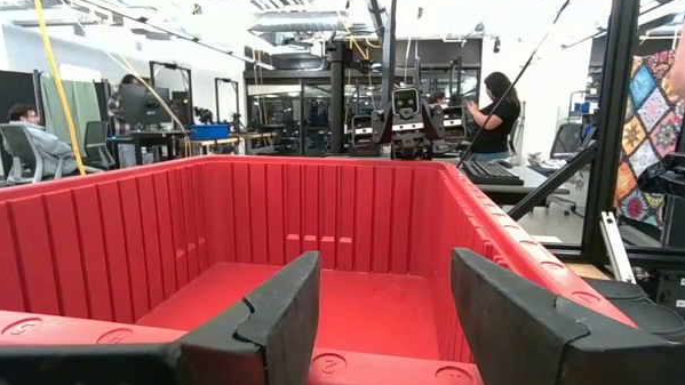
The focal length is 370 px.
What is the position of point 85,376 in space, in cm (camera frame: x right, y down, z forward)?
(-2.5, 1.8, 3.5)

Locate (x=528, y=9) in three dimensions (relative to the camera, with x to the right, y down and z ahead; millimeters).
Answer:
(2565, -2518, 5037)

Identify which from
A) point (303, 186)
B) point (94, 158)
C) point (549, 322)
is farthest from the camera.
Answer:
point (94, 158)

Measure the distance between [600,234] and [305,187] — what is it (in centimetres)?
55.4

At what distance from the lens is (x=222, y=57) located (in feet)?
18.973

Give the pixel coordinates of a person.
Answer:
(494, 113)

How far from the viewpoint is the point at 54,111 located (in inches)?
177.39

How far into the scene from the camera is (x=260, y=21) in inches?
224.26

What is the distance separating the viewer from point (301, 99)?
19.066ft

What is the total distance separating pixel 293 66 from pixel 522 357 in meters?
6.221

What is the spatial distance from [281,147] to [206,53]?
1.831m

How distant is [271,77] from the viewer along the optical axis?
5.816 metres

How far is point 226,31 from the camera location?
5645 millimetres

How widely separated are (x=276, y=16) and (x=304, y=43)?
0.577 m

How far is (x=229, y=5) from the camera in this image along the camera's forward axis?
555.7 centimetres

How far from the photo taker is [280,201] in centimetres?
63.8

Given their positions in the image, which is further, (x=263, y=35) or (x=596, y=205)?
(x=263, y=35)

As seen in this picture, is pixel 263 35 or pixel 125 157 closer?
pixel 125 157
